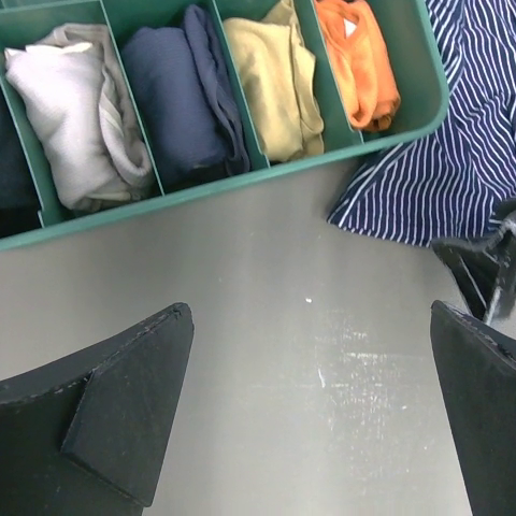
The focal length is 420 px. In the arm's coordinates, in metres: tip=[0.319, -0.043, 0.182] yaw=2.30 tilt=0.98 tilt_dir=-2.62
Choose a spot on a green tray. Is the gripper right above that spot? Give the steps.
Green tray: pixel (5, 24)
Going straight down, the gripper lands at: (247, 302)
Offset right in the image ≈ -0.136 m
Offset up in the image ≈ 0.147 m
Image right, in the arm's axes = (cos(yaw), sin(yaw)) = (cos(2.30), sin(2.30)) = (-0.666, 0.746)
Image up, in the arm's axes = (-sin(yaw), cos(yaw)) = (-0.746, -0.666)
Move = offset right · image right + offset up · image up = -0.136 · (-0.666, 0.746) + 0.147 · (-0.746, -0.666) = (-0.019, -0.199) m
Target = tip + move = (0.319, -0.043) + (-0.019, -0.199) = (0.300, -0.242) m
Distance to move = √((-0.019)² + (-0.199)²) = 0.200 m
Lined up (within 0.02 m)? 0.200 ≥ 0.02, so no
